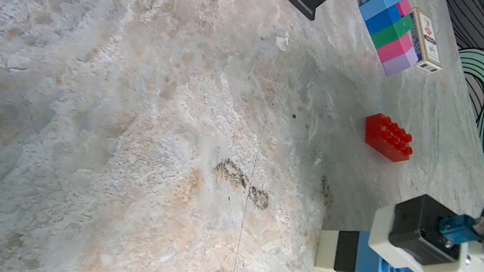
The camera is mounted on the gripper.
| longest extent of the red brick at x=389, y=137 | 7.1 centimeters |
| breadth of the red brick at x=389, y=137 | 3.8 centimeters |
